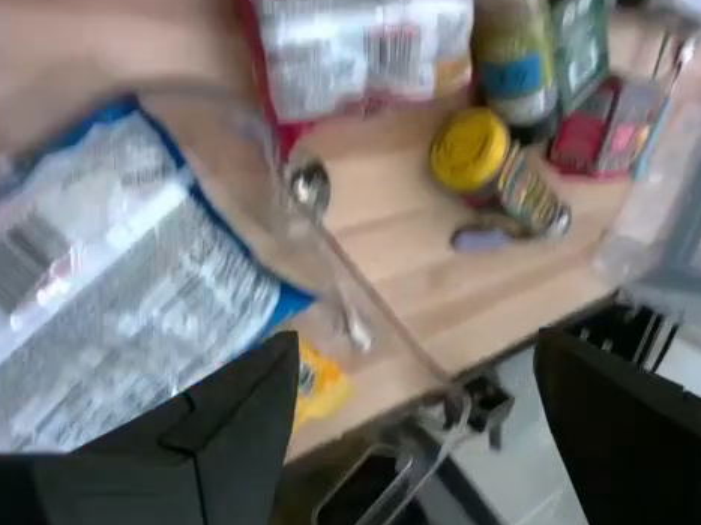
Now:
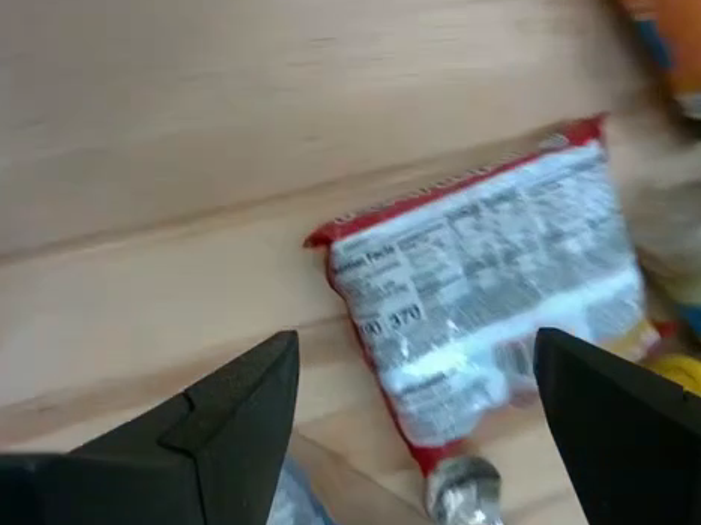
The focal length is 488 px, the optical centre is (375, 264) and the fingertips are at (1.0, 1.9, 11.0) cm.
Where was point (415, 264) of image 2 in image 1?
out of view
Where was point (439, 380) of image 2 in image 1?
[315, 46]
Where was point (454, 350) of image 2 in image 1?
[331, 21]
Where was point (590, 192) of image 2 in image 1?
out of view
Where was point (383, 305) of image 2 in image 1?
out of view
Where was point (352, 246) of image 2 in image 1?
out of view
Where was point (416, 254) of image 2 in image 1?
out of view
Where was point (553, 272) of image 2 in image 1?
out of view
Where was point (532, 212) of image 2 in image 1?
out of view
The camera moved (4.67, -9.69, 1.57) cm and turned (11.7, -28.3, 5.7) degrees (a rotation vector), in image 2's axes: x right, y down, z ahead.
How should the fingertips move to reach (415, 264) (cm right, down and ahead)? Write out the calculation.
Match in image 1: out of view, so can't triangulate
Depth ≈ 18.4 cm
Right of the camera = (x − centre x) × depth / focal length = (415 − 375) × 18.4 / 488 = 1.5 cm
Down from the camera = (y − centre y) × depth / focal length = (264 − 264) × 18.4 / 488 = 0.0 cm
Offset = (right, down, depth) − fingertips = (1.5, 0.0, 18.4) − (1.0, 1.9, 11.0) = (0.5, -1.9, 7.4) cm
Would the fingertips close on that exact spot? no
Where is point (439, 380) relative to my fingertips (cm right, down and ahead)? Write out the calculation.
Match in image 1: (315, 46)
Lens distortion: small
Corrected for the turn = (315, 46) rotated by (-11.7, 28.3, -5.7) degrees = (544, 145)
Disparity in y = 145 − 380 = -235 px
Pixels from centre = 145 − 264 = -119 px
Depth = (focal length × move down − pixels from centre × move ahead) / disparity = (488 × (-9.69) − (-119) × 1.57) / (-235) = (-4728.72 − (-186.83)) / (-235) = -4541.89 / (-235) = 19.3 cm
Right of the camera = (x − centre x) × depth / focal length = (439 − 375) × 19.3 / 488 = 2.5 cm
Down from the camera = (y − centre y) × depth / focal length = (380 − 264) × 19.3 / 488 = 4.6 cm
Offset = (right, down, depth) − fingertips = (2.5, 4.6, 19.3) − (1.0, 1.9, 11.0) = (1.5, 2.7, 8.3) cm
Would the fingertips close on that exact spot? no
